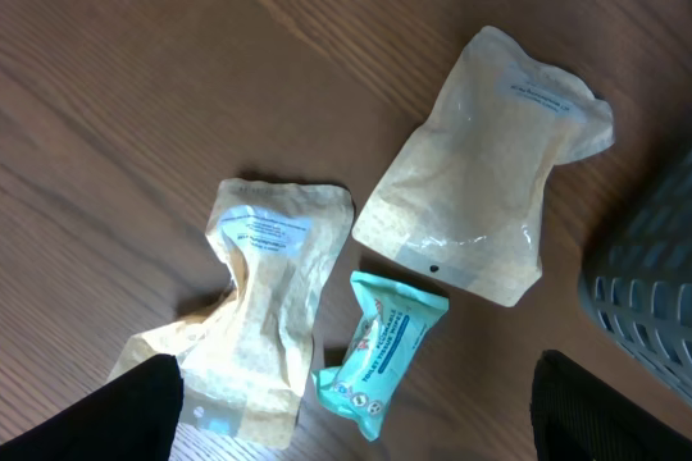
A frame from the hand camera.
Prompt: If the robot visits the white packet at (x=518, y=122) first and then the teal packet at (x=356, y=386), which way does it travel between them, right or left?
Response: left

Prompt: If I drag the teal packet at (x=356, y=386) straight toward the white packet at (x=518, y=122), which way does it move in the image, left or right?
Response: right

